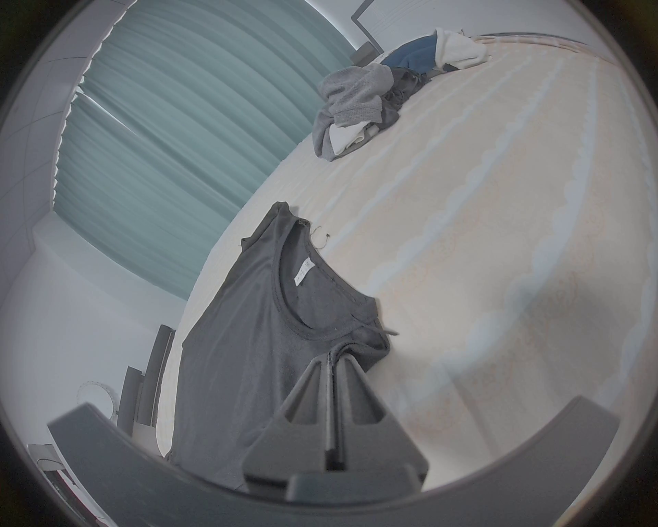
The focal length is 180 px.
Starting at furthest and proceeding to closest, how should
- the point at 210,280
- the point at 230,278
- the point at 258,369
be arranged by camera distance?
the point at 210,280 → the point at 230,278 → the point at 258,369

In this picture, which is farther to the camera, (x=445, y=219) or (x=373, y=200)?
(x=373, y=200)

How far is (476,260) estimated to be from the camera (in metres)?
0.089

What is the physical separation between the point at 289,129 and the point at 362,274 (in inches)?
60.25

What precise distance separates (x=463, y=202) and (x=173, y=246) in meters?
2.313

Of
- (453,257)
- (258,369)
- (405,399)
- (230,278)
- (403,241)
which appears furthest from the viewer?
(230,278)

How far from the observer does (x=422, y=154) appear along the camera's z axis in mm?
165

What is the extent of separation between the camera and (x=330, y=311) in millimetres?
142

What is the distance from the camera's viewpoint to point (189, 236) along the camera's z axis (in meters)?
1.542

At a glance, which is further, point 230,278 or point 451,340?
point 230,278

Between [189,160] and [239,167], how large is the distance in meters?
0.458

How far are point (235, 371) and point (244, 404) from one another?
0.172ft

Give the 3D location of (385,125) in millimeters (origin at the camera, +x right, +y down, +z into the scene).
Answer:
(99, -241, 255)

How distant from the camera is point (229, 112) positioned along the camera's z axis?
0.983 metres

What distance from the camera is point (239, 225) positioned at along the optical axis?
783 mm

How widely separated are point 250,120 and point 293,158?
0.791 meters

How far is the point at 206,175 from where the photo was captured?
1.245m

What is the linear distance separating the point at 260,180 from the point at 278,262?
146.2cm

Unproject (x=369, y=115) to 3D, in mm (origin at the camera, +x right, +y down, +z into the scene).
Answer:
(67, -242, 234)

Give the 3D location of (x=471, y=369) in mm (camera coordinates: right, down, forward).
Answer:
(72, 53, 65)

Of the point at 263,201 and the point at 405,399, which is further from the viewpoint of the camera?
the point at 263,201

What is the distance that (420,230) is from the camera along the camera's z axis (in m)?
0.127

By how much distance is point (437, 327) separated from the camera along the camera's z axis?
88mm
